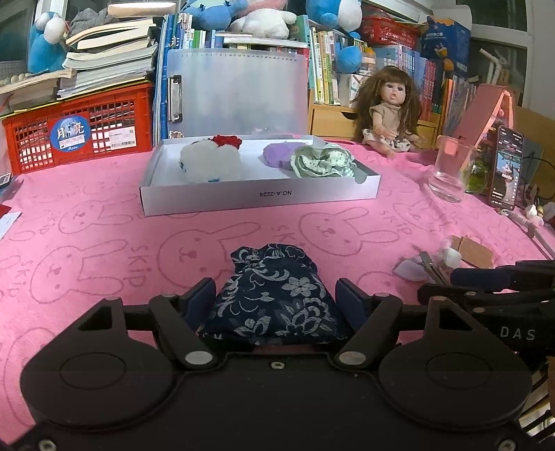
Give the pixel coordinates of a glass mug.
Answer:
(450,170)

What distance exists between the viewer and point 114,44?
13.37 inches

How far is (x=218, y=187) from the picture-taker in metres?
0.27

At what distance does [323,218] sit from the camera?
0.948 ft

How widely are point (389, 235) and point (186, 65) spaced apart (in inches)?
19.10

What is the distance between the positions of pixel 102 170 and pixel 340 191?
0.40 metres

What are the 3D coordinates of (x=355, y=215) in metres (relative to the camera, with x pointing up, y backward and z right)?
(0.012, -0.303, 0.093)

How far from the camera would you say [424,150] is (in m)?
0.62

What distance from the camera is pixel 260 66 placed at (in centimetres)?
49.9

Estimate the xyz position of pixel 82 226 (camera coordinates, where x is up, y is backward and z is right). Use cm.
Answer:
(-0.3, -23.6, -22.1)

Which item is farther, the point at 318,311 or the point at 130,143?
the point at 130,143

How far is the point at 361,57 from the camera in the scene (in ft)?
1.86

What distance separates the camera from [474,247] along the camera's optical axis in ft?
0.86

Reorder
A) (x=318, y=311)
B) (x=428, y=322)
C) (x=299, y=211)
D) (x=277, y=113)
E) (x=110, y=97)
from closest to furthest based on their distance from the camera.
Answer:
(x=428, y=322) < (x=318, y=311) < (x=299, y=211) < (x=110, y=97) < (x=277, y=113)

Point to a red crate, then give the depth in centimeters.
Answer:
(81,138), 41.6 centimeters

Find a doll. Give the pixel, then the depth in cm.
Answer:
(390, 110), 57.4 cm

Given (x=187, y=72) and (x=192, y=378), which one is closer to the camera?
(x=192, y=378)

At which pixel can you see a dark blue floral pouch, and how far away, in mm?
(275, 296), 133 mm

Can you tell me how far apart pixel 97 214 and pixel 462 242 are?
17.59 inches

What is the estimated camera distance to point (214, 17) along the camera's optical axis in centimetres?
44.6

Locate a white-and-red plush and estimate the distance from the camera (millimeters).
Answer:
(212, 161), 336 millimeters

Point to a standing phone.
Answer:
(506, 170)

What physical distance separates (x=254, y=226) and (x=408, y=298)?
0.16 metres
